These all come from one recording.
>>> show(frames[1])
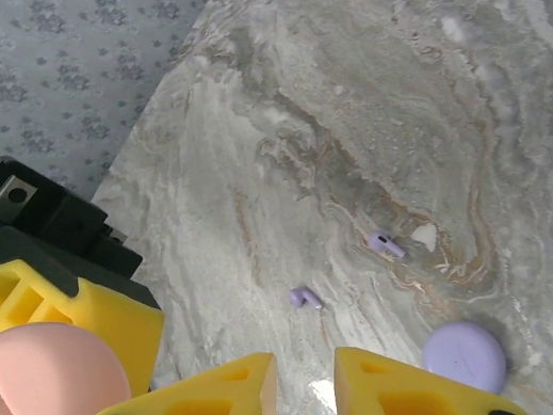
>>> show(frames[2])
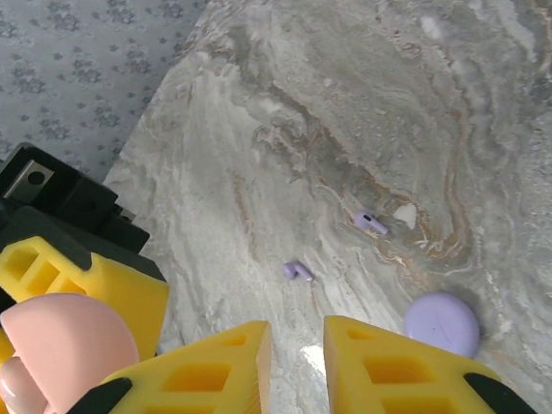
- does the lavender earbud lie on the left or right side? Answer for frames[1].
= right
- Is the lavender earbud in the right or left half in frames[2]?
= right
